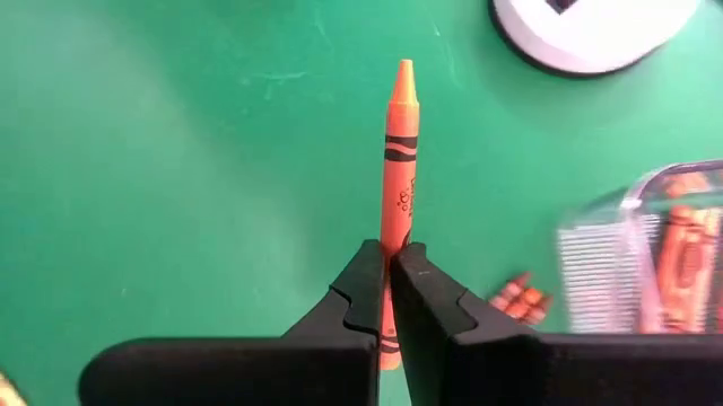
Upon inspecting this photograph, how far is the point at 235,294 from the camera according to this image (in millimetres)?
248

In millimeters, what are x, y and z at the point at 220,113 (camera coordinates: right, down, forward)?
(-99, -62, 264)

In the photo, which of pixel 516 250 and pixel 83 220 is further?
pixel 83 220

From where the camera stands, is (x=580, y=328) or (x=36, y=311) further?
(x=36, y=311)

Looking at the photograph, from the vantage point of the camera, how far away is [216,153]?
0.260 metres

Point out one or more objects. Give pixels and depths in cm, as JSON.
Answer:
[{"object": "orange crayon", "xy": [398, 158], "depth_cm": 9.3}]

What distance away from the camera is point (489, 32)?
0.256 meters

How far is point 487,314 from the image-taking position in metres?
0.066

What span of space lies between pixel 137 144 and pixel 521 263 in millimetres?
280

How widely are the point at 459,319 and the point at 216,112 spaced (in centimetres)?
24.8

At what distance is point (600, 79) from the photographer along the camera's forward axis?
0.812ft

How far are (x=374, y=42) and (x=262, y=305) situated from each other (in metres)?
0.199

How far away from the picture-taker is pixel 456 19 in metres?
0.259

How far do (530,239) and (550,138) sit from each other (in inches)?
2.75

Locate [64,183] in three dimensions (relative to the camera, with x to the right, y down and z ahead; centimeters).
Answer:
(-21.4, -1.2, 26.5)

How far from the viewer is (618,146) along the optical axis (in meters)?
0.242

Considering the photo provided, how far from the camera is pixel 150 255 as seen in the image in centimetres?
25.5

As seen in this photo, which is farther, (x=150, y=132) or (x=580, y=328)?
(x=150, y=132)
